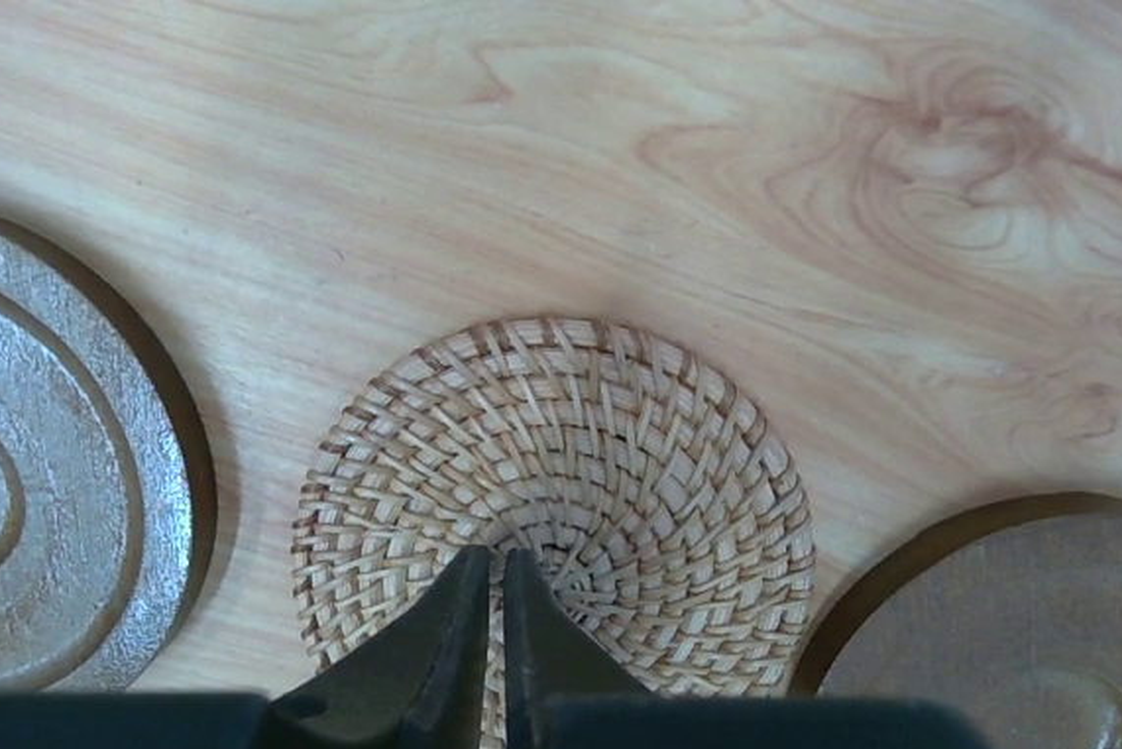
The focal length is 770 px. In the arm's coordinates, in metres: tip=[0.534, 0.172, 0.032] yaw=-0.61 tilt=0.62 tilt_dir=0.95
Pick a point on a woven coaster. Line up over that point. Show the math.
Woven coaster: at (574, 453)
Spot straight below the gripper: (497, 553)
Offset right in the image ≈ 0.015 m
Offset up in the image ≈ 0.022 m
Image right, in the arm's axes = (cos(yaw), sin(yaw)) = (cos(-0.61), sin(-0.61)) = (0.820, -0.573)
Image up, in the arm's axes = (-sin(yaw), cos(yaw)) = (0.573, 0.820)
Move = offset right * image right + offset up * image up = 0.015 * (0.820, -0.573) + 0.022 * (0.573, 0.820) = (0.025, 0.009) m
Goal = tip + move = (0.534, 0.172) + (0.025, 0.009) = (0.559, 0.181) m
Length of the move = sqrt(0.025^2 + 0.009^2) = 0.027 m
Lined up before moving (within 0.02 m)? 0.027 >= 0.02, so no
